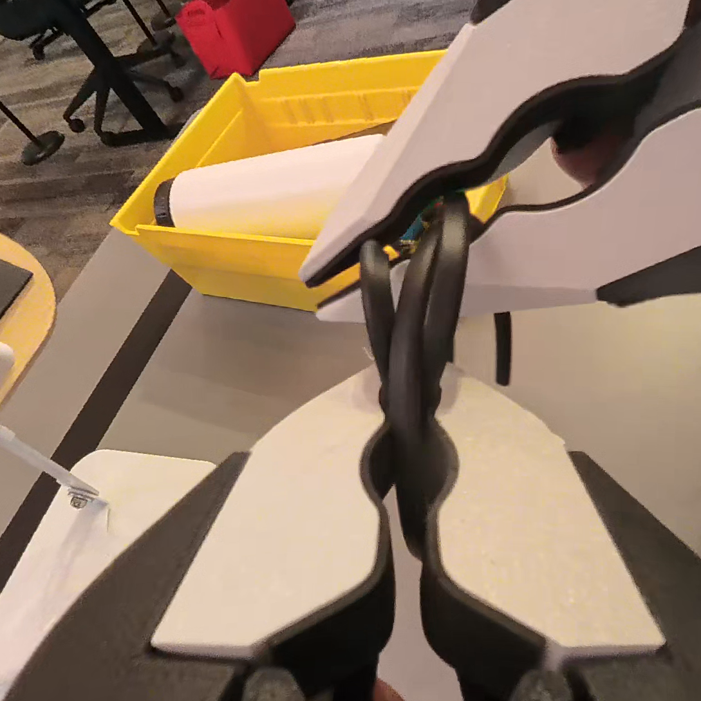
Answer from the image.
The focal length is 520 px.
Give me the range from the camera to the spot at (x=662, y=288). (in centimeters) Looks like 10.2 cm.
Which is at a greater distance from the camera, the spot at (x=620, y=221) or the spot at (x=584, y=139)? The spot at (x=584, y=139), by depth.
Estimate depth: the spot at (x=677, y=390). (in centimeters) The camera is 30.3 cm from the spot at (x=677, y=390).
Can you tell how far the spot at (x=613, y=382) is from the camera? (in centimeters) The depth is 32.4 cm.
